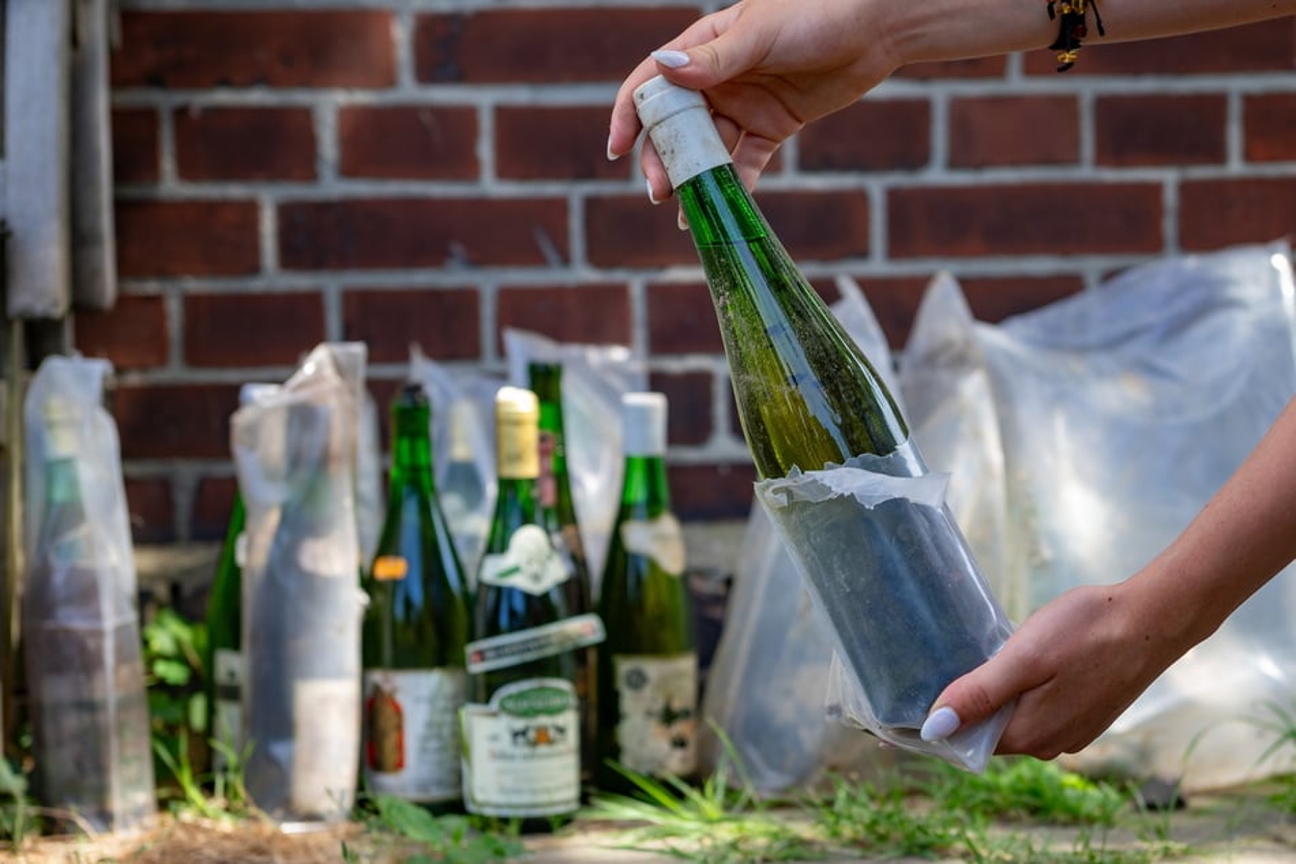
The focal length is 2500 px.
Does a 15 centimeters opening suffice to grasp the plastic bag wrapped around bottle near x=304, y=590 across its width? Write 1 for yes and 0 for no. 1
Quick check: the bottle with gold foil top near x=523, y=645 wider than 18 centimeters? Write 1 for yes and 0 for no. 0
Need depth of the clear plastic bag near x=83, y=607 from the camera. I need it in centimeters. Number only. 172.3
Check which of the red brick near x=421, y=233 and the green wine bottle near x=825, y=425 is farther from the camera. red brick
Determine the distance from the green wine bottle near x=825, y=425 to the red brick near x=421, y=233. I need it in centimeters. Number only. 70.4
